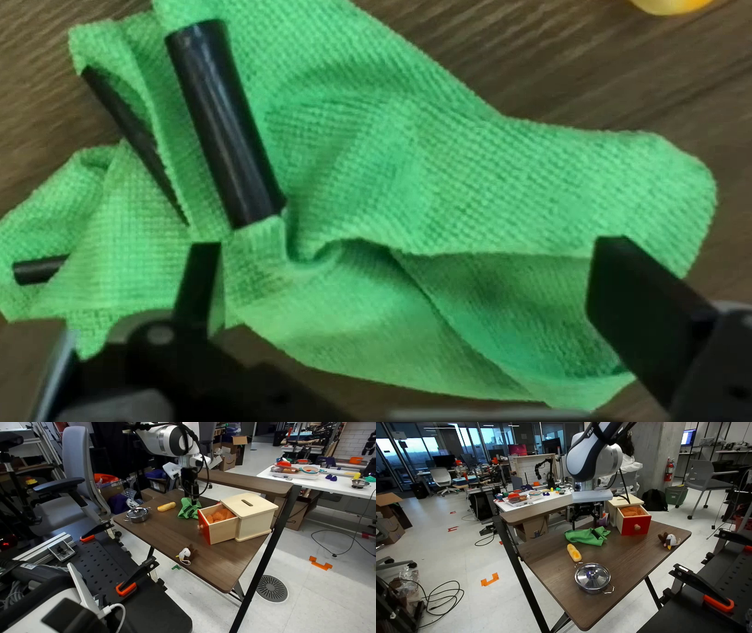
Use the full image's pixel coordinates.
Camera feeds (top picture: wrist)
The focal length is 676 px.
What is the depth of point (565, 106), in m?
0.209
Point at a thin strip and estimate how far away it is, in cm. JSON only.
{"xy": [133, 137], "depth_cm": 18.2}
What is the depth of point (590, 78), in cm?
20.6
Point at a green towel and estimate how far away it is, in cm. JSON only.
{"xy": [461, 170], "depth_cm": 17.5}
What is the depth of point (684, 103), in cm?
20.9
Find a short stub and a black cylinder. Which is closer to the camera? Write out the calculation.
Short stub: pixel (38, 269), depth ≈ 20.2 cm
Black cylinder: pixel (226, 126), depth ≈ 16.3 cm
Depths: 16.3 < 20.2
Closer: black cylinder
